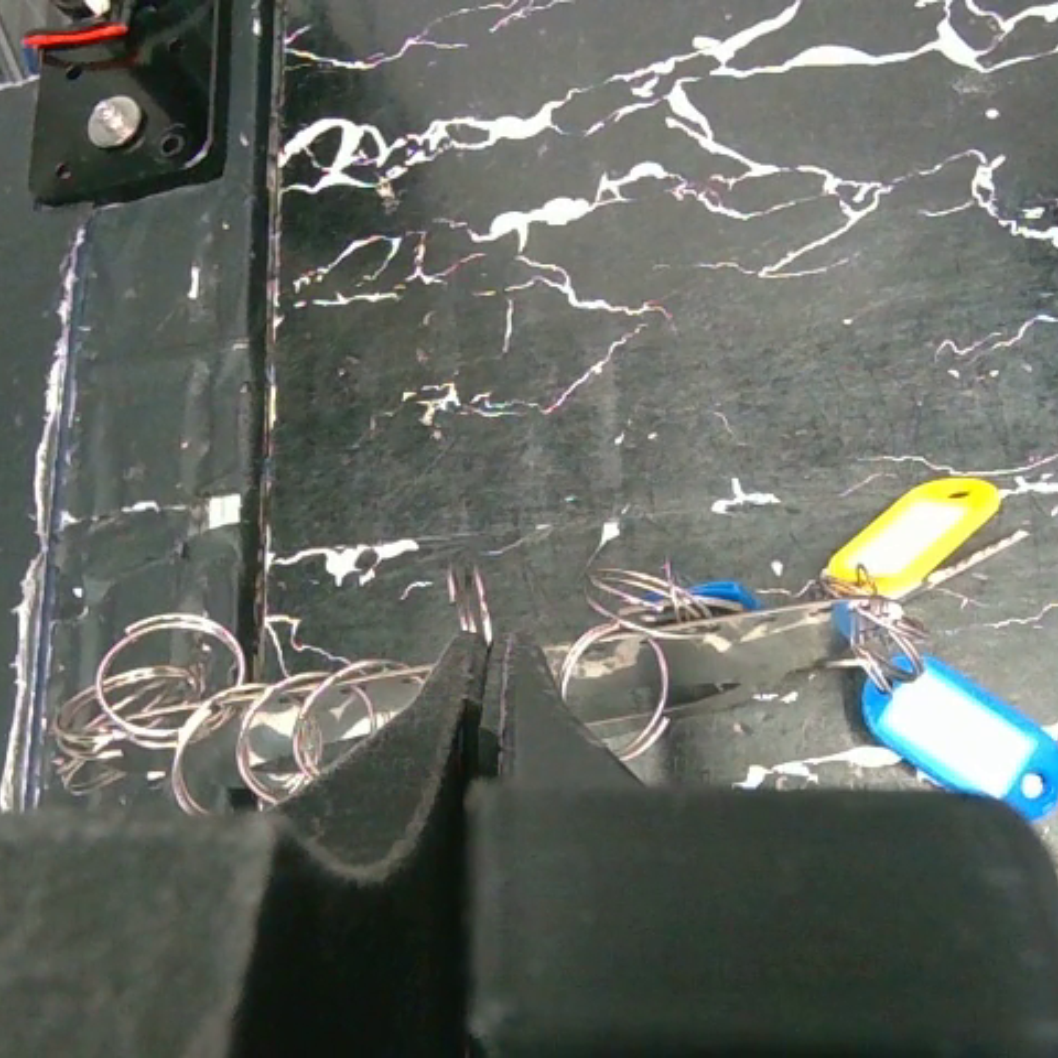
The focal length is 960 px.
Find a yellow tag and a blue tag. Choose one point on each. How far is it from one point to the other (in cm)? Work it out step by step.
Yellow tag: pixel (946, 508), depth: about 21.8 cm
Blue tag: pixel (951, 728), depth: about 20.5 cm
Offset across the image: about 4.8 cm
Depth offset = 21.8 - 20.5 = 1.3 cm
Distance = sqrt(offset across the image^2 + depth offset^2) = sqrt(4.8^2 + 1.3^2) = 5.0 cm
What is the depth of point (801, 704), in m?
0.225
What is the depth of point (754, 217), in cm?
26.0
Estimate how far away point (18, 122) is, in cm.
33.6
